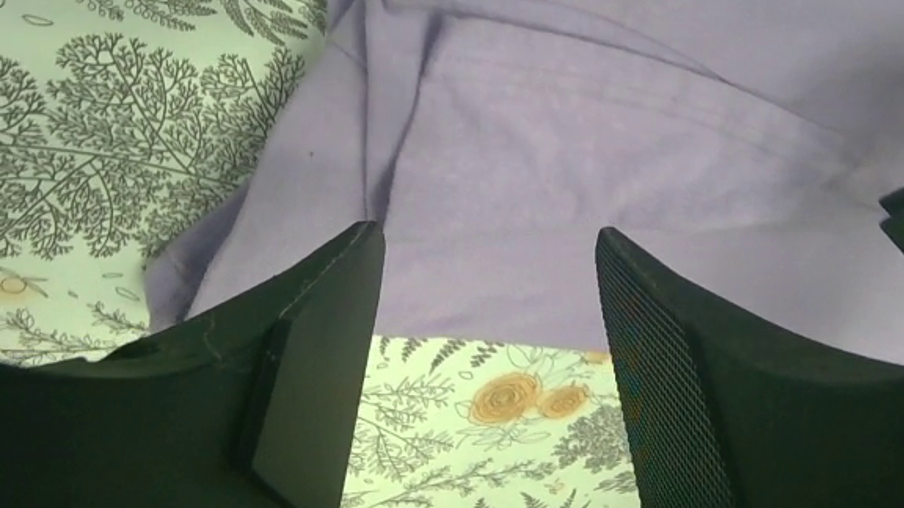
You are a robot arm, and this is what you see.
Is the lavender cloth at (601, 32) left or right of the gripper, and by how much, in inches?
right: 1.7 in
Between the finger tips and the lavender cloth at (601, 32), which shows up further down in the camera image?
the finger tips
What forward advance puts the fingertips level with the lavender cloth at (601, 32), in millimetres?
102 mm
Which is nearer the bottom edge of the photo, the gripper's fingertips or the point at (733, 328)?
the point at (733, 328)
